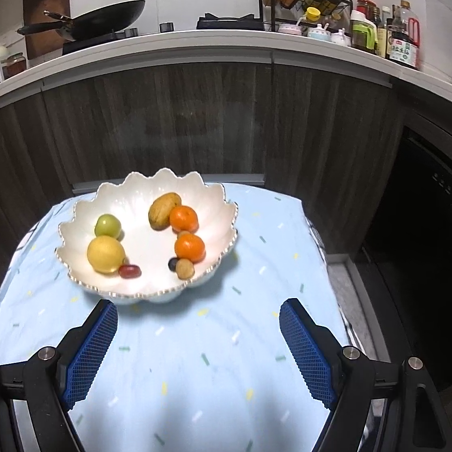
Query: If the wrist turned the camera away from the yellow fruit at [105, 254], would it be turning right or left?
Result: right
Query: If the large orange at [188, 246] drifted to the left in the image, would it gain clearance from the yellow fruit at [105, 254]?
Result: no
